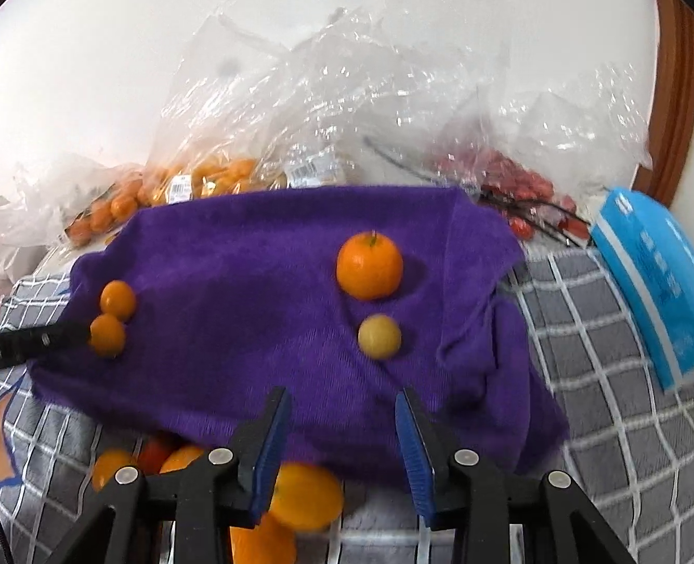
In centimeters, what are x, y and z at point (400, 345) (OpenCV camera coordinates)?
(3.0, 3.5, 17.2)

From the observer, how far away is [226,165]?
32.7 cm

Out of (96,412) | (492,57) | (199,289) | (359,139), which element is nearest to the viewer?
(96,412)

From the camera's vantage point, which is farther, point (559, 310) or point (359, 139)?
point (359, 139)

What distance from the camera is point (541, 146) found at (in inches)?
11.02

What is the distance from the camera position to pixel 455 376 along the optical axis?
15.4 cm

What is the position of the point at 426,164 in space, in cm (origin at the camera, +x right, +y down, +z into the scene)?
(6.9, -10.5, 26.6)

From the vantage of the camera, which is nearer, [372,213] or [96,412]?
[96,412]

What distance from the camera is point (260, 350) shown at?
190mm

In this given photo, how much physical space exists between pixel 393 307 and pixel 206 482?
16.0 cm

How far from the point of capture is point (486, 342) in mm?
147

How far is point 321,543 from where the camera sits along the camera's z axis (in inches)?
4.39

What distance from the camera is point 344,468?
120 millimetres

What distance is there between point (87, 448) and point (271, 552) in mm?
160

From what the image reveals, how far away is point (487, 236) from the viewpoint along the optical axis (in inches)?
7.98

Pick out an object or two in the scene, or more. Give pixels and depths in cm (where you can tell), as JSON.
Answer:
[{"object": "grey checked cloth", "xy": [623, 456]}, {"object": "larger stemmed orange mandarin", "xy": [369, 266], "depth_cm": 19.2}, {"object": "small round yellow-tan fruit", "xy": [379, 336], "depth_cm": 16.9}]

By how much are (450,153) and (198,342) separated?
0.244 meters

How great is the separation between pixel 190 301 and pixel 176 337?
3.5 cm
